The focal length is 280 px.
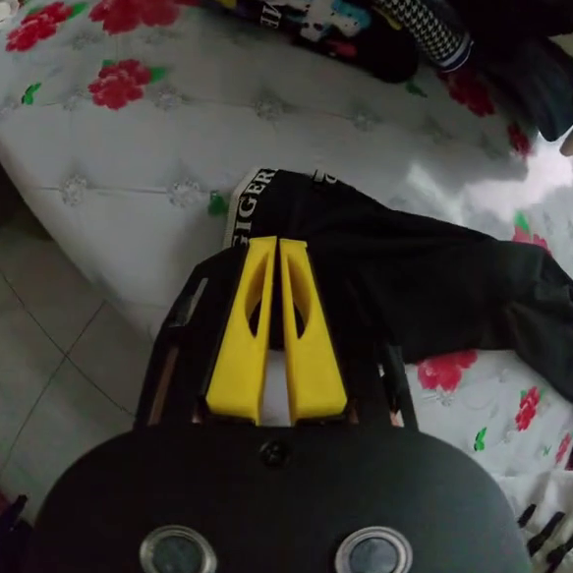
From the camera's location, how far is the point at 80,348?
3.566ft

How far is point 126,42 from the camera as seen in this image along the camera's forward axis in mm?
263

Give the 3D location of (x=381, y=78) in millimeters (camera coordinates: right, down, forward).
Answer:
(154, -319, 337)

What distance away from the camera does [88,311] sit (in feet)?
3.610

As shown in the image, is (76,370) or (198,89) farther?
(76,370)

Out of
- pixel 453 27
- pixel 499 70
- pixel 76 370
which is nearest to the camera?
pixel 453 27

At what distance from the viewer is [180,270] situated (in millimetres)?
283

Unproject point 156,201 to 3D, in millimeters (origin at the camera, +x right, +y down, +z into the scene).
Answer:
(-145, -90, 277)

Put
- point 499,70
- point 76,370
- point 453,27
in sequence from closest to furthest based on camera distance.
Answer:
point 453,27
point 499,70
point 76,370

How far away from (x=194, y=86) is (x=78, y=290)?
1208mm

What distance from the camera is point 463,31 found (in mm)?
245

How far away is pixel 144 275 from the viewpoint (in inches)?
10.91

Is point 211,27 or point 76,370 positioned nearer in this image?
point 211,27

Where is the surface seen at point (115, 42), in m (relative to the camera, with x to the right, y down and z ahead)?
(-0.265, -0.355, 0.259)

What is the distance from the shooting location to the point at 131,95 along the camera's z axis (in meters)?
0.269

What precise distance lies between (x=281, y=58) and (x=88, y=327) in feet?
4.343

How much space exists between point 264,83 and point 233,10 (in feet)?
0.432

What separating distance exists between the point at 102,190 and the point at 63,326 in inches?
47.69

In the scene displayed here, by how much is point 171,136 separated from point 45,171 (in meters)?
0.176

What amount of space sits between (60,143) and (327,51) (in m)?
0.402

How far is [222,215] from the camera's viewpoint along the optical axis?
293 mm

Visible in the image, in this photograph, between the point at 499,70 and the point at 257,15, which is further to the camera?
the point at 499,70

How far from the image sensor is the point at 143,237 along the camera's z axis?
0.901 ft
